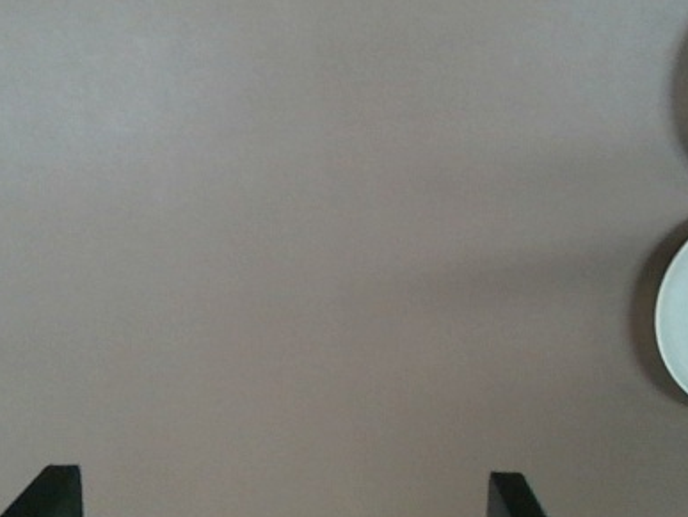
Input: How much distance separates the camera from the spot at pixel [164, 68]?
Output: 57.2 centimetres
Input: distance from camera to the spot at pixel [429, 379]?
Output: 63.5 centimetres
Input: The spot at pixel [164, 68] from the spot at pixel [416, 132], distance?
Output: 22.0 centimetres
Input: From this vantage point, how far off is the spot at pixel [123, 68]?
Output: 57.1 centimetres
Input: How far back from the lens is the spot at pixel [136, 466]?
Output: 64.6 centimetres
